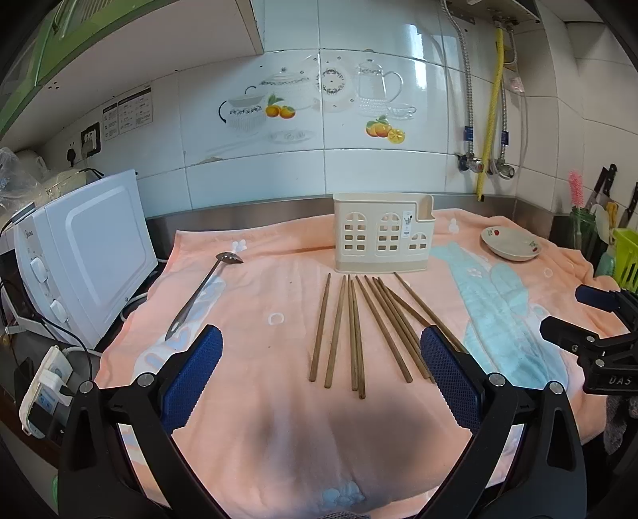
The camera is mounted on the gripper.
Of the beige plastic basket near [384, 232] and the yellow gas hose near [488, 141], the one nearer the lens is the beige plastic basket.
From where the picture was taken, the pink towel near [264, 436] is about 192mm away.
